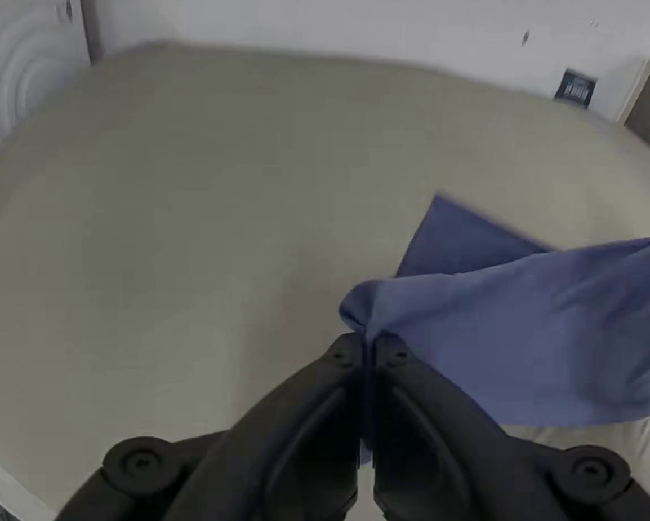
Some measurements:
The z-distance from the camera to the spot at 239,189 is 18.2 inches.
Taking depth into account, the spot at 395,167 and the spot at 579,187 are 16.9 inches apart.
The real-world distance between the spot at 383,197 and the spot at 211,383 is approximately 13.6 inches.
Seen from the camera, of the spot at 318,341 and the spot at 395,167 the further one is the spot at 395,167.
